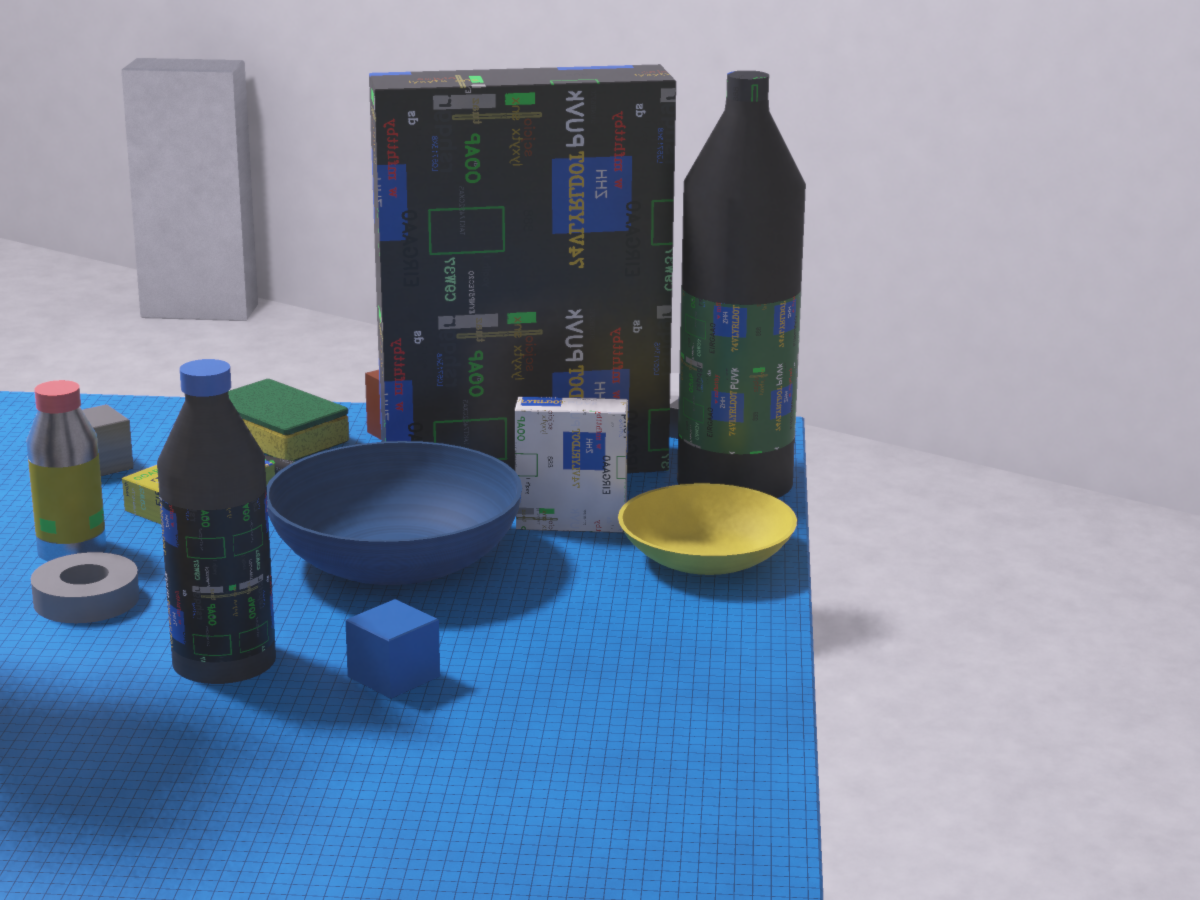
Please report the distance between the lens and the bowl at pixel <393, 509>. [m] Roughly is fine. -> about 1.5 metres
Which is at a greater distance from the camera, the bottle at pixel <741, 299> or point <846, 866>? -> point <846, 866>
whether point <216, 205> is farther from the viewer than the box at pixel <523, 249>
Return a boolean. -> true
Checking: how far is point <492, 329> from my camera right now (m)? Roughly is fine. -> about 1.6 metres
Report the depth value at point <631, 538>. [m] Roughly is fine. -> about 1.5 metres
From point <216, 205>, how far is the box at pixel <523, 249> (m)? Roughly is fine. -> about 3.1 metres
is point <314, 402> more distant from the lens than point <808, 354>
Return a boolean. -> false
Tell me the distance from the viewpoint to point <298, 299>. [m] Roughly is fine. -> about 4.8 metres
